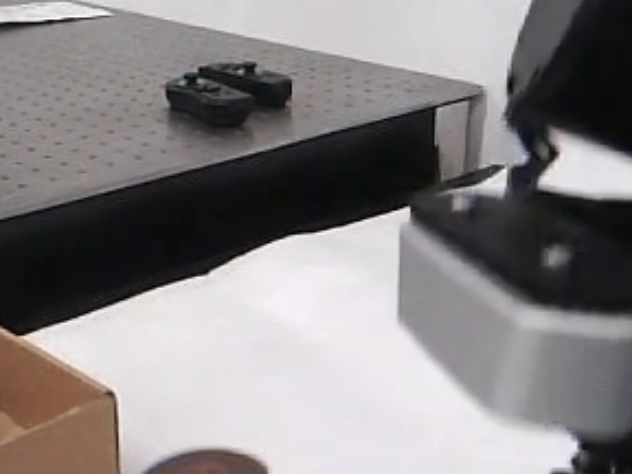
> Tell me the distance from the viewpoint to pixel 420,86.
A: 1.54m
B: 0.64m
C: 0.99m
C
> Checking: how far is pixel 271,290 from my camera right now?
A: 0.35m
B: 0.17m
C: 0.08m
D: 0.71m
D
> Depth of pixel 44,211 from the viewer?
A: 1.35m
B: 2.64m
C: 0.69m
C
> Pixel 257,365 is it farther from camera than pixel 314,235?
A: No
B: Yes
A
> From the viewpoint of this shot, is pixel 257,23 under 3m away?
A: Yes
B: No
A
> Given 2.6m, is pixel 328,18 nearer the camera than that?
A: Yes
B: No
A
